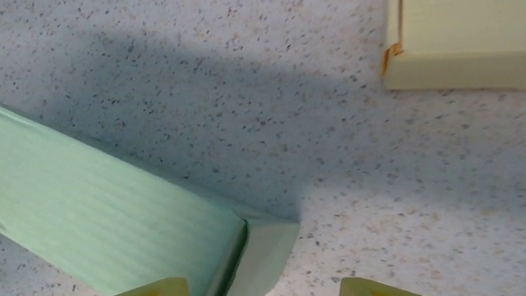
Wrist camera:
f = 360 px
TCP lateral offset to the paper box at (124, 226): 1.8 in left
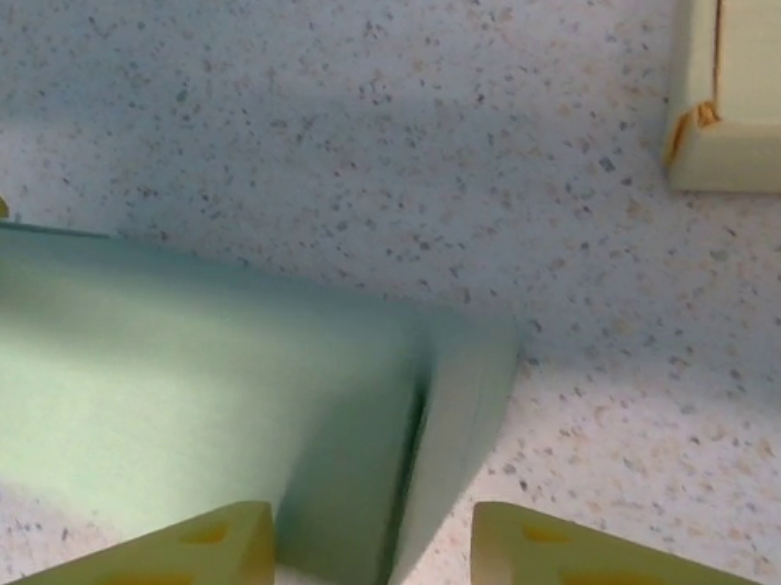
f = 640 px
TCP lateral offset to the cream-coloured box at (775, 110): 3.5 in right
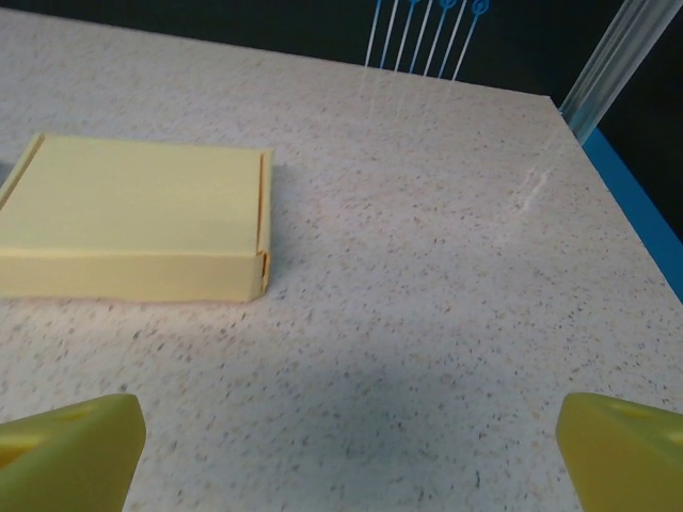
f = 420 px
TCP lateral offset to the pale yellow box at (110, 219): 5.2 in left
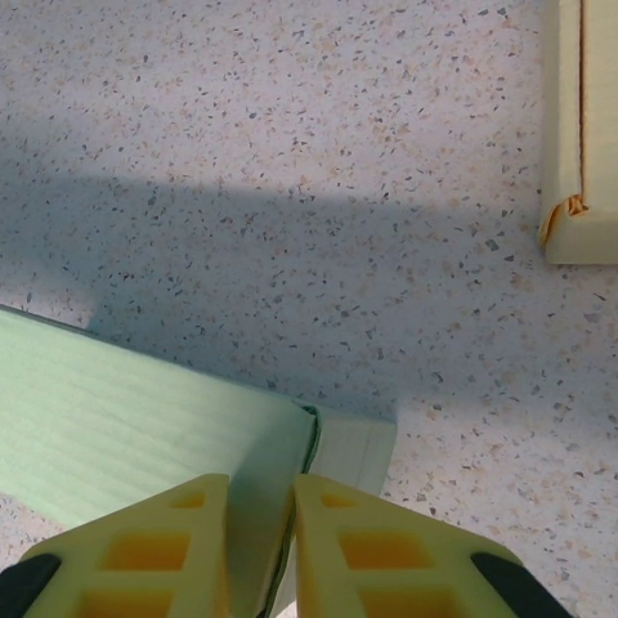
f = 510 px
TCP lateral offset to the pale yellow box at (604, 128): 3.7 in right
